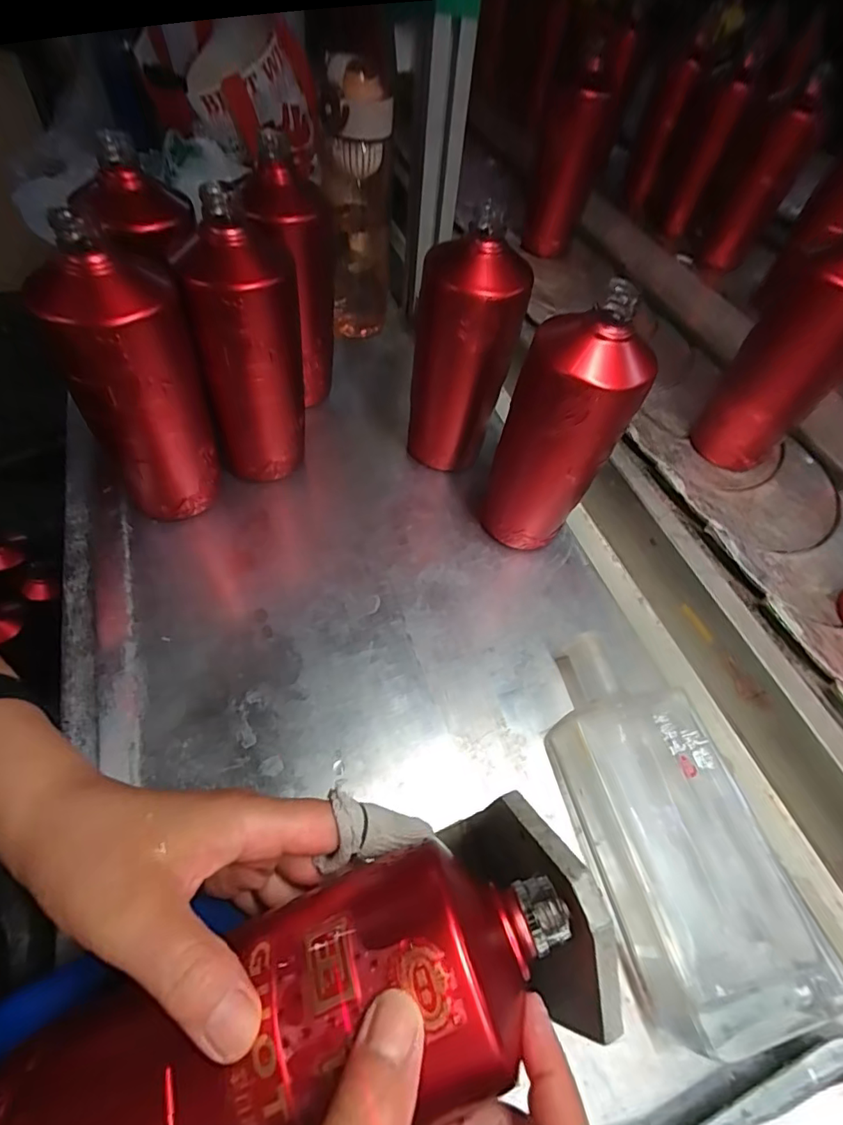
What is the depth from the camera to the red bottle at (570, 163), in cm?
70.0
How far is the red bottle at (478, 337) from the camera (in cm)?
43.9
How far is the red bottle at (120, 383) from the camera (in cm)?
37.3
